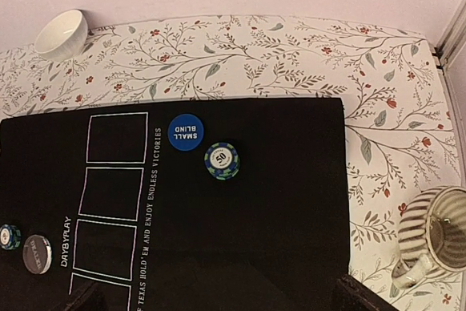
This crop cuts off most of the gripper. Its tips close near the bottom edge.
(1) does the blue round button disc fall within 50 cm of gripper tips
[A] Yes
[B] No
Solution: A
